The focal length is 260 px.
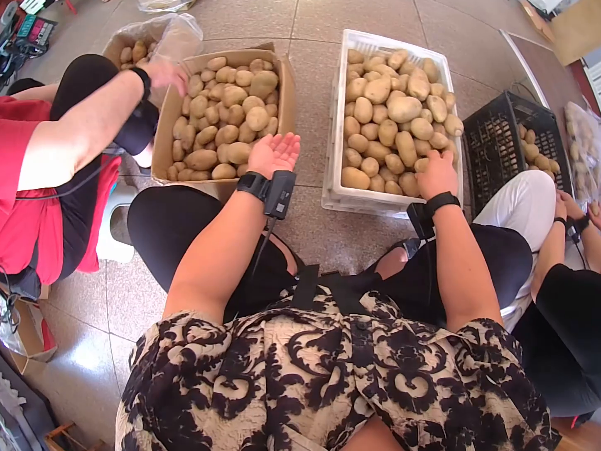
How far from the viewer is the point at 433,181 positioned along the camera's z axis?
40.2 cm

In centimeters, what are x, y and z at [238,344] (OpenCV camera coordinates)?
(-6.2, 11.8, 23.0)

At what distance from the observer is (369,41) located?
557 mm

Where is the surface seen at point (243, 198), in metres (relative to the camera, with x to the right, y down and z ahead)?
(-0.086, -0.041, 0.376)

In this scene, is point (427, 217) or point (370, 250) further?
point (370, 250)

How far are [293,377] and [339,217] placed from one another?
0.623m

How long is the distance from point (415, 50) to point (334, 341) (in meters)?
0.738

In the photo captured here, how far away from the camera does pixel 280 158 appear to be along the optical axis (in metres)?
0.486

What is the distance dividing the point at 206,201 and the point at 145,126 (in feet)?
1.217

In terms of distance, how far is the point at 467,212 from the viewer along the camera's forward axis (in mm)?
815

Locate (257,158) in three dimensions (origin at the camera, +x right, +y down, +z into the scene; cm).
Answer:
(-7.2, -11.0, 41.2)

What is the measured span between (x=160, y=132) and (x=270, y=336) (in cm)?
62.3

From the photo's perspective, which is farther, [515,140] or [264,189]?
[515,140]

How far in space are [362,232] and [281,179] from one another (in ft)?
1.555

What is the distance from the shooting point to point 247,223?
37.2cm

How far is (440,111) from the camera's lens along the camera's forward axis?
1.658 feet

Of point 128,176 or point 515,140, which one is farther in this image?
point 128,176

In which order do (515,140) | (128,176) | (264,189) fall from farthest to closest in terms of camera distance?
(128,176), (515,140), (264,189)

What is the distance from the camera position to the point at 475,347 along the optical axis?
0.230m

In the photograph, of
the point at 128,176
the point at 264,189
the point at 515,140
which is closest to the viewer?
the point at 264,189

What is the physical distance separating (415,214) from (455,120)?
292 millimetres

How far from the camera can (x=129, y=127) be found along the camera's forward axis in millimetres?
527

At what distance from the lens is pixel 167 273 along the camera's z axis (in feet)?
1.311
